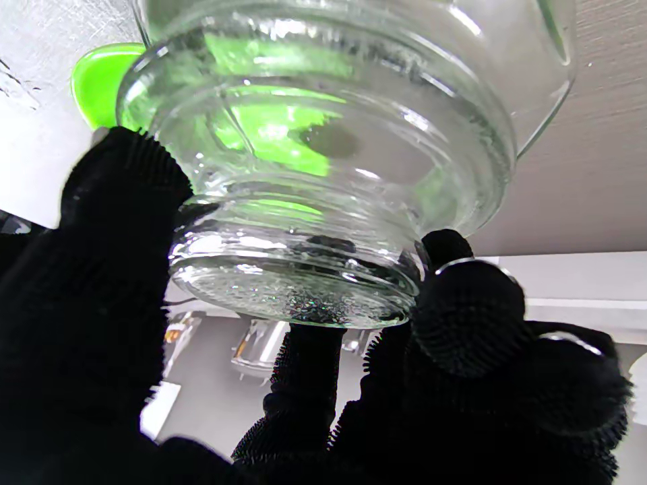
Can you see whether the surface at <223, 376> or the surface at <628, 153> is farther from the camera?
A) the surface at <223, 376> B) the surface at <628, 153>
A

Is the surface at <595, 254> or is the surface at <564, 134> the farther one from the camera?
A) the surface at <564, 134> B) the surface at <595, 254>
B

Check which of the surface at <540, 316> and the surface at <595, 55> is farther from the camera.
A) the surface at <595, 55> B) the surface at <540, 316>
B

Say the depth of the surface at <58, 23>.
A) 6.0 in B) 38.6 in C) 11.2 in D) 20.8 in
C

